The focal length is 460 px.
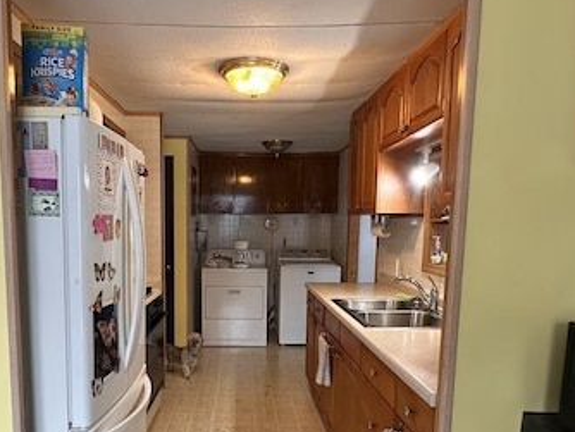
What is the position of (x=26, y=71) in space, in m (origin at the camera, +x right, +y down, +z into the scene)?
(-0.79, -0.43, 1.36)

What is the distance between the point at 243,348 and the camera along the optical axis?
4.69 metres

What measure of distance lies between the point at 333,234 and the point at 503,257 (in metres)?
4.31

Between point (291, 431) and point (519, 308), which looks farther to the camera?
point (291, 431)

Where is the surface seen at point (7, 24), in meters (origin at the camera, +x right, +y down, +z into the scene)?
(-0.73, -0.49, 1.19)

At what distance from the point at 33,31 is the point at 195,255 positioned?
3.92 meters

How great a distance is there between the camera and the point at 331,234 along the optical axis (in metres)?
5.64

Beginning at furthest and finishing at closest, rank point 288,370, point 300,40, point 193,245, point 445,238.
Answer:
1. point 193,245
2. point 288,370
3. point 445,238
4. point 300,40

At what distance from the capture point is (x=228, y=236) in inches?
220

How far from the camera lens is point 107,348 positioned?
4.52 feet

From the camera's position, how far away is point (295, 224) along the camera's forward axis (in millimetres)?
5736

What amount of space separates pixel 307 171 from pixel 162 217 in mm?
2340

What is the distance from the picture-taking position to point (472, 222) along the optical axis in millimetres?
1264

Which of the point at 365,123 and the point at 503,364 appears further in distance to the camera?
the point at 365,123

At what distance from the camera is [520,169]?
1281 mm

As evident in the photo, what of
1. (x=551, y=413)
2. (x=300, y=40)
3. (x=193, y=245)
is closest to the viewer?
(x=551, y=413)

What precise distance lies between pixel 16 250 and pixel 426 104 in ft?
5.71

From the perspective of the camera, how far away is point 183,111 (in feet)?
11.2

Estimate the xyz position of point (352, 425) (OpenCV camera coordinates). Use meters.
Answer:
(0.31, 1.03, 2.15)

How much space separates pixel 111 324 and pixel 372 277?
9.19ft

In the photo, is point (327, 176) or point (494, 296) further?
point (327, 176)

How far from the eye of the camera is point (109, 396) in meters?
1.39

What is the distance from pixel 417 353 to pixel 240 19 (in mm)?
1476
